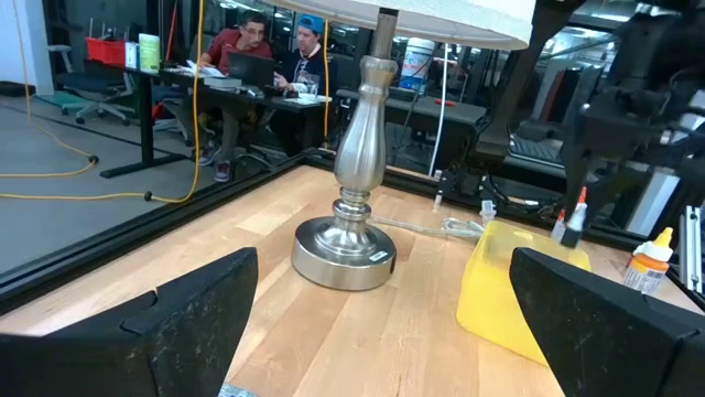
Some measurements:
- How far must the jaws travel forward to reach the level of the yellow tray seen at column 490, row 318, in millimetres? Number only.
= 204
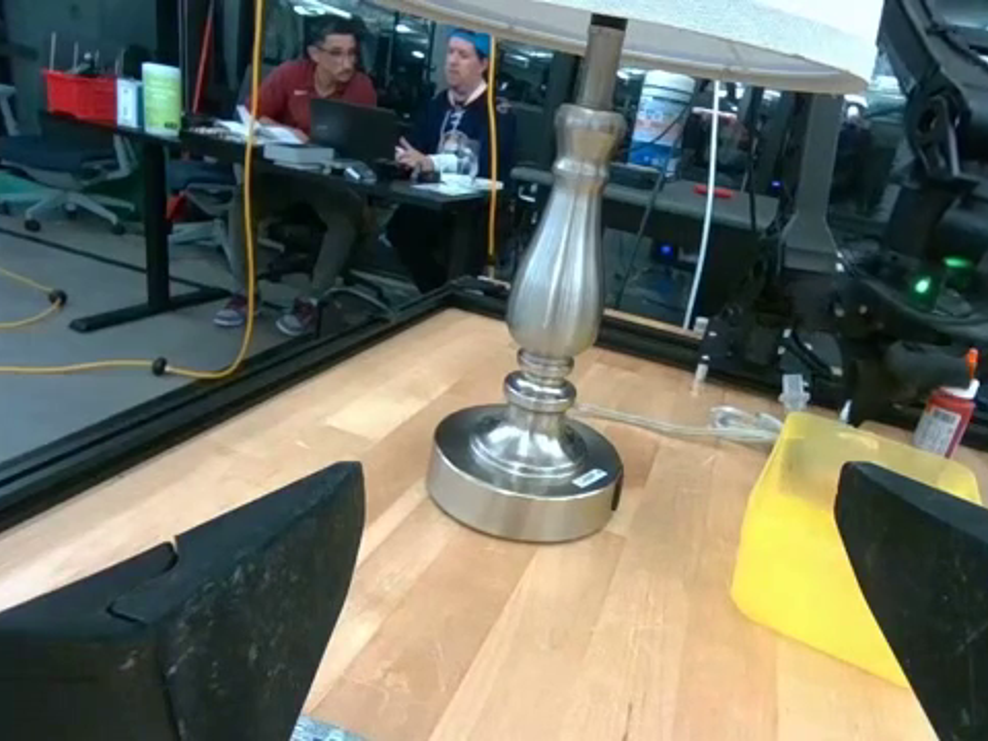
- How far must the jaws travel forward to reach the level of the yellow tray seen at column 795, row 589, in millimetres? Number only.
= 206
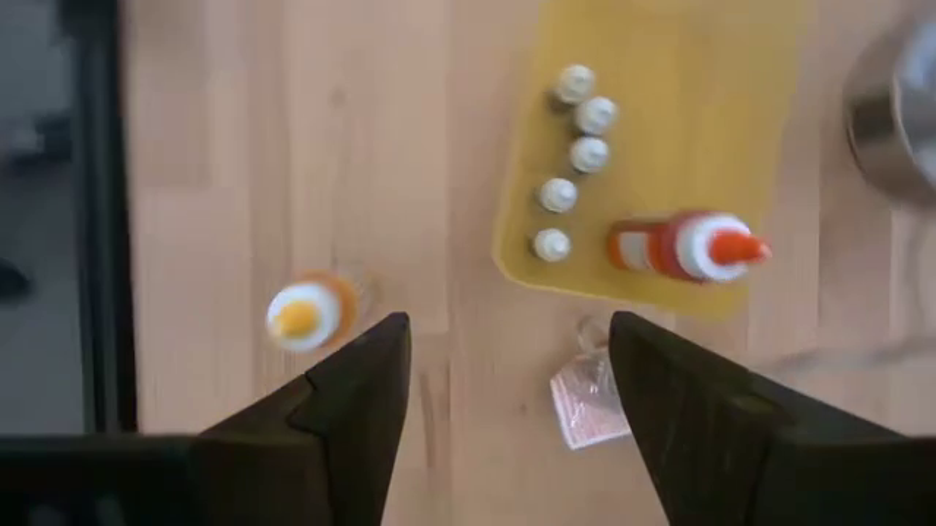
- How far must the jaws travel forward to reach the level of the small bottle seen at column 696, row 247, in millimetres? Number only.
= 90
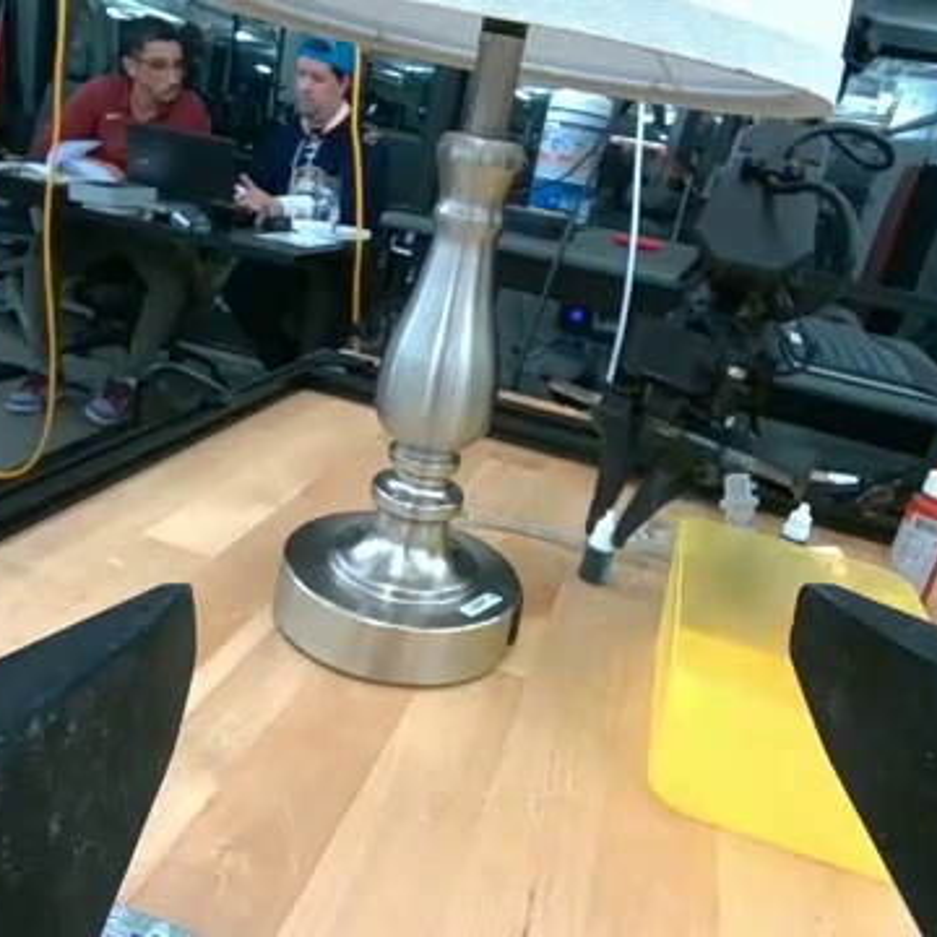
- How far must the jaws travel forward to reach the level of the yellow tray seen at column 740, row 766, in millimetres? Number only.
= 196
